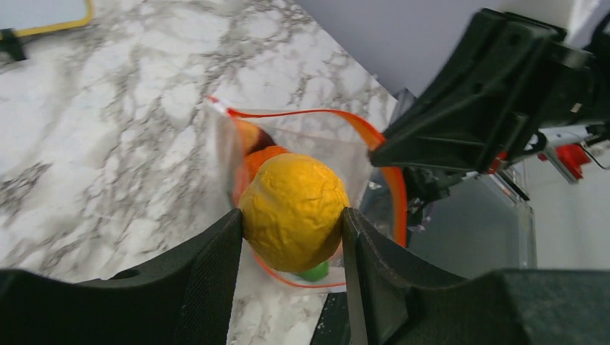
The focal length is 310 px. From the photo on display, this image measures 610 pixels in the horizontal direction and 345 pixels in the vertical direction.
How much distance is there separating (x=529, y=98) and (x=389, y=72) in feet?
1.942

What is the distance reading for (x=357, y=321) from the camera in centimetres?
9.8

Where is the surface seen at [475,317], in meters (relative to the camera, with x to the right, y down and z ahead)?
(0.020, 0.017, 0.038)

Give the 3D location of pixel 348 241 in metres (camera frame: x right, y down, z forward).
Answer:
(0.015, 0.025, 0.117)

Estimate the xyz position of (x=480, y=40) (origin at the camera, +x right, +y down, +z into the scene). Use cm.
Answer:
(11.3, -8.9, 20.3)

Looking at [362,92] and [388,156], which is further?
[362,92]

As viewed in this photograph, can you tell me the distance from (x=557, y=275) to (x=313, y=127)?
0.540 metres

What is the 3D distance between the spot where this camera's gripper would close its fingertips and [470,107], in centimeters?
14.7

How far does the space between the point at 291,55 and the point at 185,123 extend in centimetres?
27.1

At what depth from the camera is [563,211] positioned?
6.709 ft

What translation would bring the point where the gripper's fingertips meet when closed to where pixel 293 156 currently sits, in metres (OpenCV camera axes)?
(0.000, -0.028, 0.003)

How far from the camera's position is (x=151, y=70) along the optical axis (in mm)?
430

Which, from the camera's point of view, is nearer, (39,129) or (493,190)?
(39,129)

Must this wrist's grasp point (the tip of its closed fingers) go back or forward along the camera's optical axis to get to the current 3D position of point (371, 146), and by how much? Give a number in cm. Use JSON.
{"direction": "forward", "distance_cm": 7.6}

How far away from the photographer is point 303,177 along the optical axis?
138 millimetres

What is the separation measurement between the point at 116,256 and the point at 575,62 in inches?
16.49

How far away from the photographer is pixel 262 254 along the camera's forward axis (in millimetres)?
139

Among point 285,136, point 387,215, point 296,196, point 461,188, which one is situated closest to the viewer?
point 296,196

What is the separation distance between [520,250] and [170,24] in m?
0.957

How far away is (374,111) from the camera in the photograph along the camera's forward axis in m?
0.684

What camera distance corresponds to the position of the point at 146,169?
0.380 meters

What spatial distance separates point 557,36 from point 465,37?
51 mm

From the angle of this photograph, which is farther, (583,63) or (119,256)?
(119,256)

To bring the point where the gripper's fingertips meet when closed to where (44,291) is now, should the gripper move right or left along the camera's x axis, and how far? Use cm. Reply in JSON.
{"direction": "left", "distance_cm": 2.4}

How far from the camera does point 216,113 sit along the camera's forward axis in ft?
1.518

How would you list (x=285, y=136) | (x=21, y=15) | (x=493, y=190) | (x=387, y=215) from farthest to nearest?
(x=493, y=190) > (x=387, y=215) > (x=285, y=136) > (x=21, y=15)

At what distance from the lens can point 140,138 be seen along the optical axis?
389 mm
